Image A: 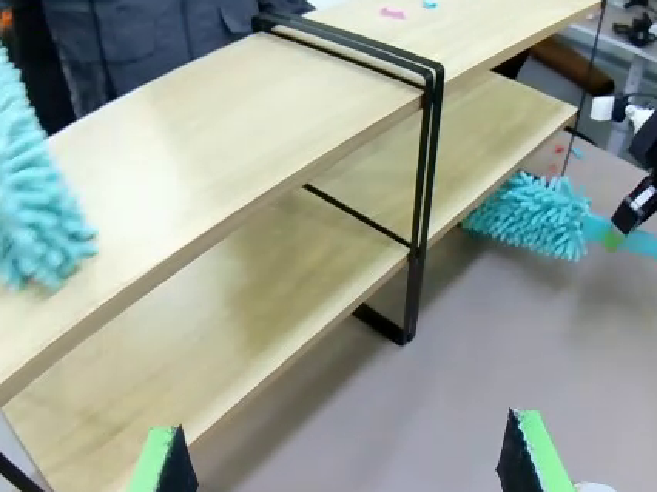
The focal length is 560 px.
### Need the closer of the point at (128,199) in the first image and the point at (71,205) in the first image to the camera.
The point at (71,205) in the first image, I think.

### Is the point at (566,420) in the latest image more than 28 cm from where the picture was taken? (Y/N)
Y.

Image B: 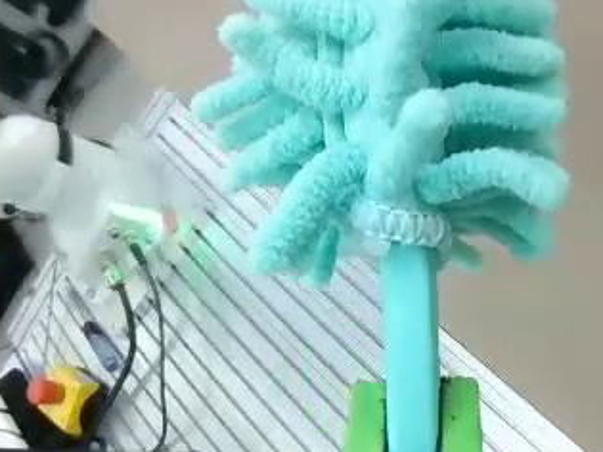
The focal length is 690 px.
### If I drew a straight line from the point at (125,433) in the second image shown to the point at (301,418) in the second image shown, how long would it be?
Just about 28.5 cm.

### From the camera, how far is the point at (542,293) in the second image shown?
About 52.2 cm.

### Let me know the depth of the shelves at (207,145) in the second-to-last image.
That's 38.7 cm.

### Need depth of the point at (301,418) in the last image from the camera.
Approximately 77.2 cm.

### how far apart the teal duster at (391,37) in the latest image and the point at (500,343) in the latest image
About 46.4 cm apart.

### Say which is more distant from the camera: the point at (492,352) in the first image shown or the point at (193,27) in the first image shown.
The farther one is the point at (193,27) in the first image shown.

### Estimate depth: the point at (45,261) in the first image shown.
Approximately 28.7 cm.

